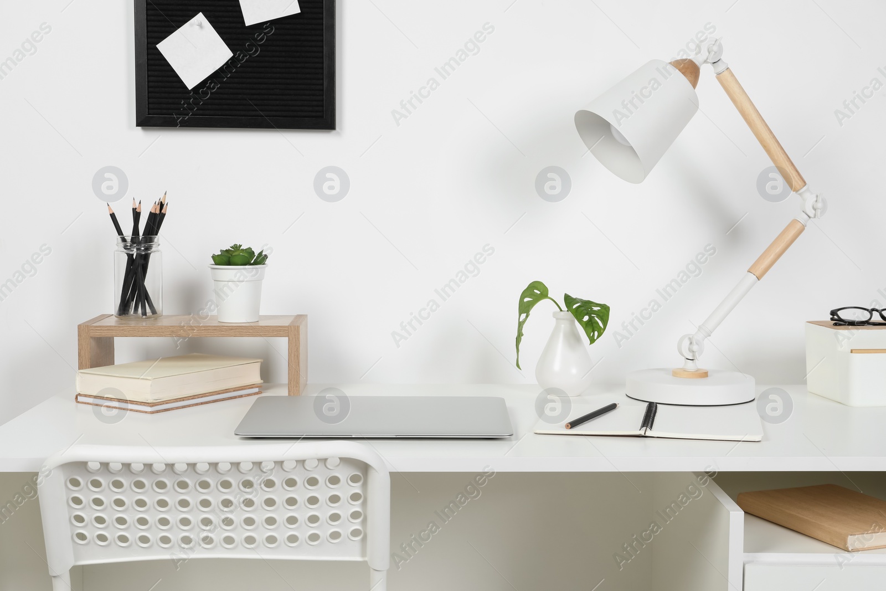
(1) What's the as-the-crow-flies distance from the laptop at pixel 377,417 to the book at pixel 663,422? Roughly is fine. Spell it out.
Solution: thirty-three centimetres
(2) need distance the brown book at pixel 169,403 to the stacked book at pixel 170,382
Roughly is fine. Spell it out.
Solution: three centimetres
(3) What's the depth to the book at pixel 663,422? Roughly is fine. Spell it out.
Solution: one hundred nine centimetres
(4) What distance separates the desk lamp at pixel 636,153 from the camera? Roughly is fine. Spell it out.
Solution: one hundred eighteen centimetres
